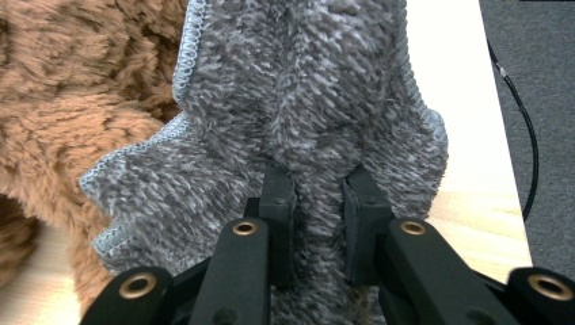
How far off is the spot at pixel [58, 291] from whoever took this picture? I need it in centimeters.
16.0 centimeters
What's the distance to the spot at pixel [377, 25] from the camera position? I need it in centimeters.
7.5 centimeters
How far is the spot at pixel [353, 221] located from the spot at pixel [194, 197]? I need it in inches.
1.9 inches
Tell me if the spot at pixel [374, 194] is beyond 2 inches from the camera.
Yes
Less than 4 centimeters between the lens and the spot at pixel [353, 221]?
No
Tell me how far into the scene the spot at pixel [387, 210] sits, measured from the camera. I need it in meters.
0.074 meters
